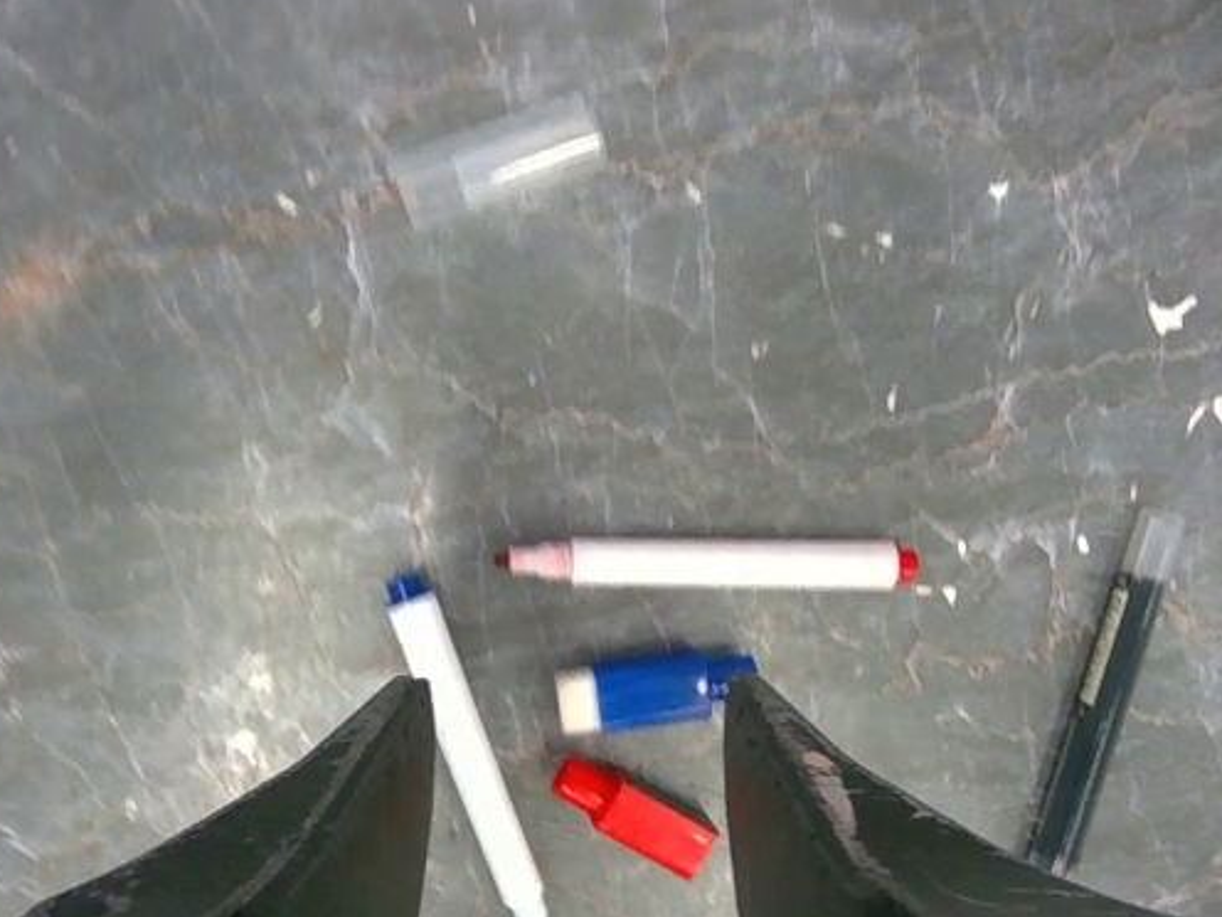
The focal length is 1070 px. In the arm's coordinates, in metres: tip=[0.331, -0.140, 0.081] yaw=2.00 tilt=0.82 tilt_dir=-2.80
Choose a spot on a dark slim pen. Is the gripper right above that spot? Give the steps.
Dark slim pen: pixel (1070, 787)
Where the gripper would land: (547, 635)
Error right in the picture ≈ 0.114 m
Error up in the picture ≈ -0.035 m
Picture right, in the arm's axes = (cos(yaw), sin(yaw)) = (cos(2.00), sin(2.00)) = (-0.416, 0.909)
Picture up, in the arm's axes = (-sin(yaw), cos(yaw)) = (-0.909, -0.416)
Move = error right · picture right + error up · picture up = 0.114 · (-0.416, 0.909) + (-0.035) · (-0.909, -0.416) = (-0.016, 0.118) m
New position = tip + move = (0.331, -0.140) + (-0.016, 0.118) = (0.315, -0.022) m
Distance to move = √((-0.016)² + 0.118²) = 0.119 m
Lined up (within 0.02 m)? 0.119 ≥ 0.02, so no
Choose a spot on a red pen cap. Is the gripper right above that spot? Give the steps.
Red pen cap: pixel (663, 834)
Where the gripper would land: (547, 635)
Error right in the picture ≈ 0.023 m
Error up in the picture ≈ -0.039 m
Picture right, in the arm's axes = (cos(yaw), sin(yaw)) = (cos(2.00), sin(2.00)) = (-0.416, 0.909)
Picture up, in the arm's axes = (-sin(yaw), cos(yaw)) = (-0.909, -0.416)
Move = error right · picture right + error up · picture up = 0.023 · (-0.416, 0.909) + (-0.039) · (-0.909, -0.416) = (0.026, 0.037) m
New position = tip + move = (0.331, -0.140) + (0.026, 0.037) = (0.357, -0.103) m
Distance to move = √(0.026² + 0.037²) = 0.045 m
Lined up (within 0.02 m)? 0.045 ≥ 0.02, so no
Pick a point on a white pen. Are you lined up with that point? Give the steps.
White pen: pixel (410, 600)
Where the gripper would land: (547, 635)
Error right in the picture ≈ -0.027 m
Error up in the picture ≈ 0.008 m
Picture right, in the arm's axes = (cos(yaw), sin(yaw)) = (cos(2.00), sin(2.00)) = (-0.416, 0.909)
Picture up, in the arm's axes = (-sin(yaw), cos(yaw)) = (-0.909, -0.416)
Move = error right · picture right + error up · picture up = -0.027 · (-0.416, 0.909) + 0.008 · (-0.909, -0.416) = (0.004, -0.028) m
New position = tip + move = (0.331, -0.140) + (0.004, -0.028) = (0.335, -0.168) m
Distance to move = √(0.004² + (-0.028)²) = 0.028 m
Lined up (within 0.02 m)? 0.028 ≥ 0.02, so no
